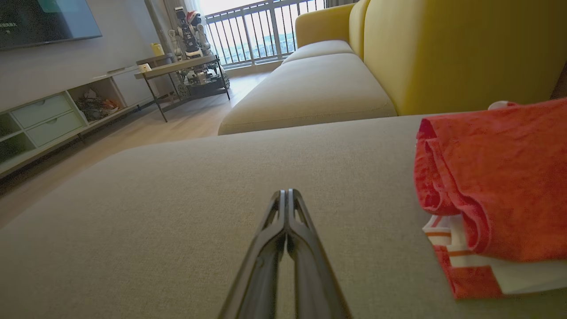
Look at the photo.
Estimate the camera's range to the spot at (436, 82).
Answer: about 20.1 in
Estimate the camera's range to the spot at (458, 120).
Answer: about 8.1 in
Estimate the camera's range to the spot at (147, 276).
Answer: about 8.6 in
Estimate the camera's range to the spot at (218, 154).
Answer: about 15.6 in
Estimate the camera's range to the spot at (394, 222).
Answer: about 8.2 in
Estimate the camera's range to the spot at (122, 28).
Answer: about 102.3 in
